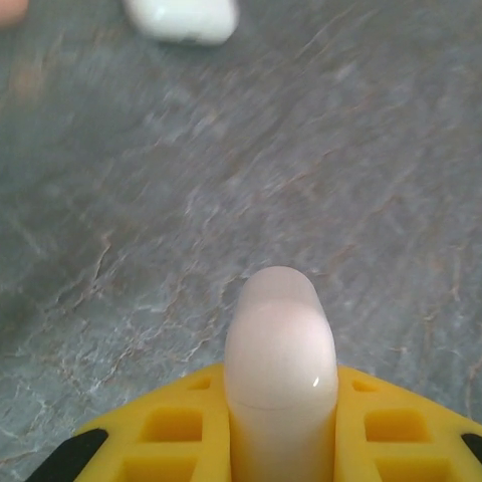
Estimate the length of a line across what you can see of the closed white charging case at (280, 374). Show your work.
Actual span ≈ 2.1 cm
Opposite edges: (224, 374), (337, 374)
Apparent span = 337 - 224 = 113 px
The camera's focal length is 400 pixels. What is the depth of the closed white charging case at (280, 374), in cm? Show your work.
Depth = focal length × actual span / apparent span = 400 × 2.1 / 113 = 7.4 cm
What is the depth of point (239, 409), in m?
0.066
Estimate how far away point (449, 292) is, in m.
0.311
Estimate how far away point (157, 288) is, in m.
0.179
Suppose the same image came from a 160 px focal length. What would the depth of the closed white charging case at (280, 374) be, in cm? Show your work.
Depth = focal length × actual span / apparent span = 160 × 2.1 / 113 = 3.0 cm
